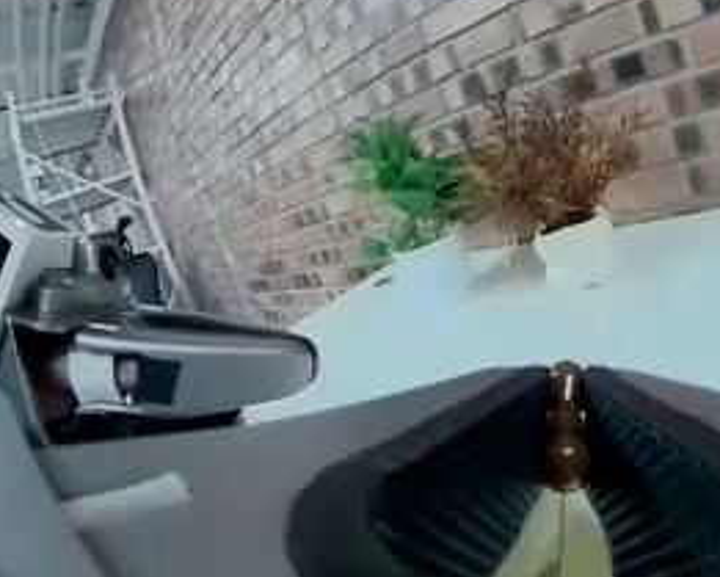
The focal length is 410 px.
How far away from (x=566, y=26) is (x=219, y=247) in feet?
5.496

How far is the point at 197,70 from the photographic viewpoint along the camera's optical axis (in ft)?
4.639

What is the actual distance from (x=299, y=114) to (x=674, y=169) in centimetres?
87.2

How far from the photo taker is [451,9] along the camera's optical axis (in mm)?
580

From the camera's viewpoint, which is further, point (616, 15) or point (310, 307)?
point (310, 307)

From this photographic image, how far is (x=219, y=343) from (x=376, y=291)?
2.098 feet

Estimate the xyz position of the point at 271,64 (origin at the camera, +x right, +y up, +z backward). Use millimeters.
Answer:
(-261, 539, -1040)

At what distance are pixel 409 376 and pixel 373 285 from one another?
422 mm

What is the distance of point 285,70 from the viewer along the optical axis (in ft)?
3.289

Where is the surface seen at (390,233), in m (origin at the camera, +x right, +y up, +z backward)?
(0.041, 0.077, -0.612)

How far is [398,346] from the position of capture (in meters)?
0.560

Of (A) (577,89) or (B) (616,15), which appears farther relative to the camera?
(A) (577,89)

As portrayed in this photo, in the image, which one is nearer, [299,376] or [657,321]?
[299,376]

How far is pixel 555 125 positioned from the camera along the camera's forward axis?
347 millimetres

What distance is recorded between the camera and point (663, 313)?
1.027ft

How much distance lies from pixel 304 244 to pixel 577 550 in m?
1.154

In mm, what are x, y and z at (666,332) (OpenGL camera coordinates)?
(245, -52, -291)

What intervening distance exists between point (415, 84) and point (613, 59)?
378mm

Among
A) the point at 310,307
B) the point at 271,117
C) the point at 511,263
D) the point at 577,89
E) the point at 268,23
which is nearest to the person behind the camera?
the point at 577,89

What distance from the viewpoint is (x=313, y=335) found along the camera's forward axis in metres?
0.766

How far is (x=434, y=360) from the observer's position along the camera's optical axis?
1.558 feet

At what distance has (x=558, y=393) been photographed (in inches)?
4.20

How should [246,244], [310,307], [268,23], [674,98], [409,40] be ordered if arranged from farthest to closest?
[246,244], [310,307], [268,23], [409,40], [674,98]
